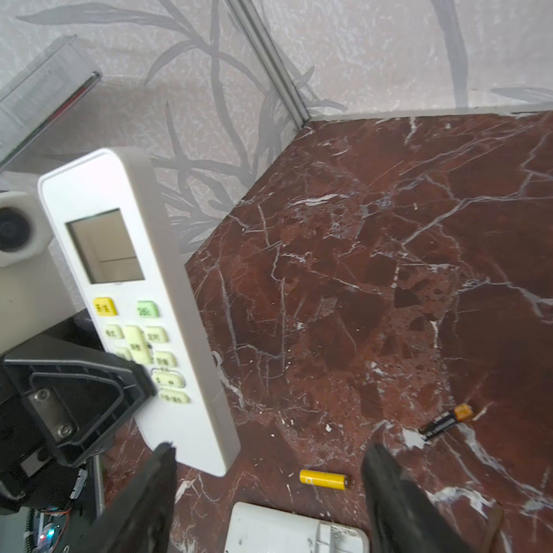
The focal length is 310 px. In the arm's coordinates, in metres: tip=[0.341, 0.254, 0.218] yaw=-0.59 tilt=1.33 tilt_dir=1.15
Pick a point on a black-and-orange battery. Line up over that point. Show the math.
Black-and-orange battery: at (462, 413)
Spot straight below the gripper: (430, 549)
Offset right in the picture ≈ 0.054 m
Offset up in the picture ≈ 0.072 m
Picture right, in the arm's axes = (cos(yaw), sin(yaw)) = (cos(-0.59), sin(-0.59)) = (0.831, -0.556)
Picture up, in the arm's axes = (-sin(yaw), cos(yaw)) = (0.556, 0.831)
Move = offset right * picture right + offset up * picture up = 0.054 * (0.831, -0.556) + 0.072 * (0.556, 0.831) = (0.085, 0.030) m
Target = tip + move = (0.341, 0.254) + (0.085, 0.030) = (0.426, 0.284) m
Length of the move = sqrt(0.085^2 + 0.030^2) = 0.090 m
Already lined up (within 0.02 m)? 0.090 >= 0.02, so no
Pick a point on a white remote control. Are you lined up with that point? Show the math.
White remote control: at (99, 194)
Spot straight below the gripper: (430, 549)
Offset right in the picture ≈ -0.021 m
Offset up in the picture ≈ 0.065 m
Picture right, in the arm's axes = (cos(yaw), sin(yaw)) = (cos(-0.59), sin(-0.59)) = (0.831, -0.556)
Picture up, in the arm's axes = (-sin(yaw), cos(yaw)) = (0.556, 0.831)
Move = offset right * picture right + offset up * picture up = -0.021 * (0.831, -0.556) + 0.065 * (0.556, 0.831) = (0.019, 0.066) m
Target = tip + move = (0.341, 0.254) + (0.019, 0.066) = (0.360, 0.320) m
Length of the move = sqrt(0.019^2 + 0.066^2) = 0.069 m
Lined up (within 0.02 m)? 0.069 >= 0.02, so no
